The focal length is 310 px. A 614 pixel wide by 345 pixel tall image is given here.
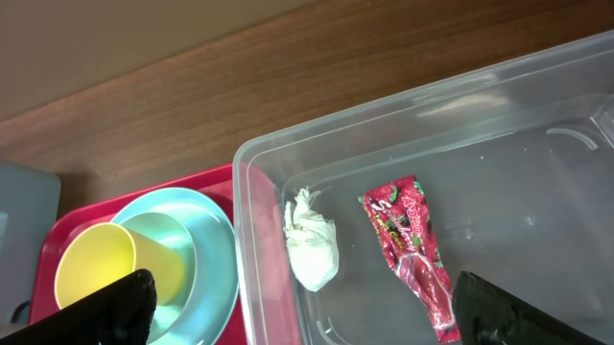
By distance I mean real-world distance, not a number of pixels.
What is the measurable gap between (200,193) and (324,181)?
0.433 ft

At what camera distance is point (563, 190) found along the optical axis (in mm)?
264

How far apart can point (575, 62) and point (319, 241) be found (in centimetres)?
22.8

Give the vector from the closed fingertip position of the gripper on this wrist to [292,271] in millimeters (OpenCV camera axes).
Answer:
(-11, 57, 189)

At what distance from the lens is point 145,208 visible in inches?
13.76

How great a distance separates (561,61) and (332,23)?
0.871ft

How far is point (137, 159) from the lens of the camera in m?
0.403

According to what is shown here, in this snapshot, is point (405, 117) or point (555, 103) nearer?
point (405, 117)

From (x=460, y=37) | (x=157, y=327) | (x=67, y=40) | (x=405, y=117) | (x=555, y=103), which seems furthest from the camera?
(x=67, y=40)

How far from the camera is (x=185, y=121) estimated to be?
407 millimetres

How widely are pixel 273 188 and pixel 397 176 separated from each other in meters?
0.122

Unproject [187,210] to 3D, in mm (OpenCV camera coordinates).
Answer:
(-126, 42, 337)

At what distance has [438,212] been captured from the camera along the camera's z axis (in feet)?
0.931

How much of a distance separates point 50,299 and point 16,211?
109mm

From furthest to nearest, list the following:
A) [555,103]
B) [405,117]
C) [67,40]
[67,40], [555,103], [405,117]

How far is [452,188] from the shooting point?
0.944 ft

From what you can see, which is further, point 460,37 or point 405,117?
point 460,37

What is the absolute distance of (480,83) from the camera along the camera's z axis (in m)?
0.219

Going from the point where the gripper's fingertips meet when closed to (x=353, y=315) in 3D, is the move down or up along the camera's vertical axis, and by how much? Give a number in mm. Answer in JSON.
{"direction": "down", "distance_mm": 91}

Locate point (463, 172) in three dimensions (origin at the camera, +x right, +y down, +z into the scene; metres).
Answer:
(0.150, 0.001, 0.290)

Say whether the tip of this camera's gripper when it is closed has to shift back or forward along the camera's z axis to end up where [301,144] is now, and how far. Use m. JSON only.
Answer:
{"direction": "forward", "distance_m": 0.156}

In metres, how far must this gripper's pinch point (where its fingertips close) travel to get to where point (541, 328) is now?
0.058

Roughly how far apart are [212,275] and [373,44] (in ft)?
1.041

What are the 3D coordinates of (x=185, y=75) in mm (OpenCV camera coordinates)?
(-168, -136, 439)

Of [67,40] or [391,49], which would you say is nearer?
[391,49]

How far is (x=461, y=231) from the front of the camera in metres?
0.273

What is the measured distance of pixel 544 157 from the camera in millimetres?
277
